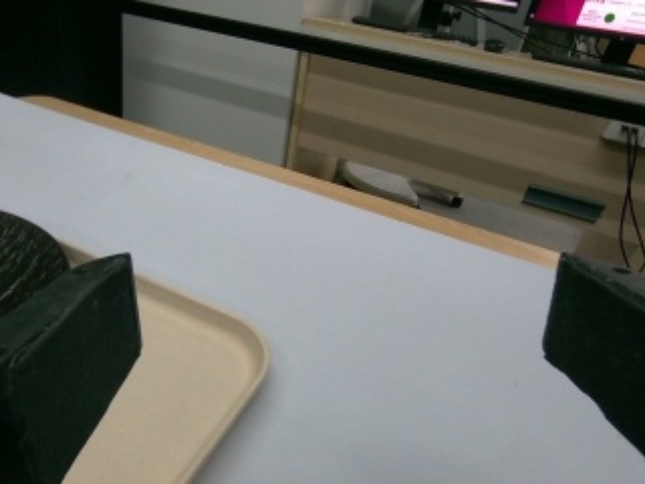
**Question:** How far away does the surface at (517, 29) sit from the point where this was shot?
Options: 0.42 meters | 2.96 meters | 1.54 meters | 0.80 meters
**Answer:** 1.54 meters

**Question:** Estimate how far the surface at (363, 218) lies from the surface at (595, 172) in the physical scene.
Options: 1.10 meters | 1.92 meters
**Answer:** 1.10 meters

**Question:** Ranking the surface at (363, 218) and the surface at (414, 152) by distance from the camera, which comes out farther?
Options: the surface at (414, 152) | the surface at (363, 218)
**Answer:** the surface at (414, 152)

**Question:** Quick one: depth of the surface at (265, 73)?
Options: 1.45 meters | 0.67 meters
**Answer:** 1.45 meters

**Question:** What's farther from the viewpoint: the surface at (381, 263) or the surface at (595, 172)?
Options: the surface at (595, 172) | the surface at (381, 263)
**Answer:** the surface at (595, 172)

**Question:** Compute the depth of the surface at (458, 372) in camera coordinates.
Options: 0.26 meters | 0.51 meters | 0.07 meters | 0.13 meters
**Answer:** 0.26 meters

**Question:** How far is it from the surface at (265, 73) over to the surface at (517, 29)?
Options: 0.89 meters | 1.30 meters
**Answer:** 0.89 meters

